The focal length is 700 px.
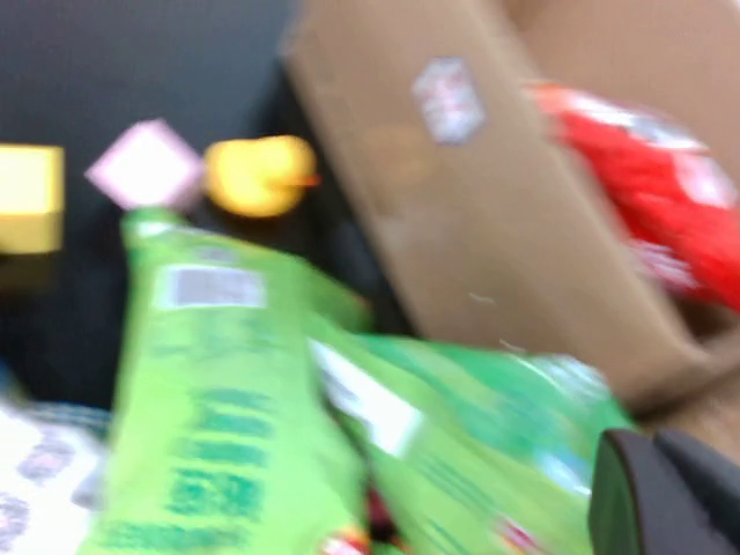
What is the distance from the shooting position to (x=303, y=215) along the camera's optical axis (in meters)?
0.399

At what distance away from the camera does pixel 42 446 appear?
0.250 metres

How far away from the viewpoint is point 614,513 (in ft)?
0.347

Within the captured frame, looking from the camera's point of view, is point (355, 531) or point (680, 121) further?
point (680, 121)

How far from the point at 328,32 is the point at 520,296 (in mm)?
161

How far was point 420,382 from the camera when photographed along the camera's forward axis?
0.249 meters

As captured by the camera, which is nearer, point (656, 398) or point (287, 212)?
point (656, 398)

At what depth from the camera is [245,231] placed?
37.9 cm

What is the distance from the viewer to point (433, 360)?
0.833ft

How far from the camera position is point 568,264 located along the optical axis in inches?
10.98

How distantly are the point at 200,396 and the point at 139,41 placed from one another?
0.257 m

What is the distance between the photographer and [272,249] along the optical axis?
1.247 feet

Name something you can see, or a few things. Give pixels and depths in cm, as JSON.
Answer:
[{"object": "green bag", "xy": [463, 428], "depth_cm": 24.1}]

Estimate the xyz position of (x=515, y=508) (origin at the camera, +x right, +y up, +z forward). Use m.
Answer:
(0.049, -0.071, 0.232)

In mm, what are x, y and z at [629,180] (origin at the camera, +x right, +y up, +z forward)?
(121, 52, 326)

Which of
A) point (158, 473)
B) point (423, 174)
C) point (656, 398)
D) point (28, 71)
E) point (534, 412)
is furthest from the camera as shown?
point (28, 71)

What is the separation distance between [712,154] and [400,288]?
21.6 cm

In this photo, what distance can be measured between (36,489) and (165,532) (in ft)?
0.199
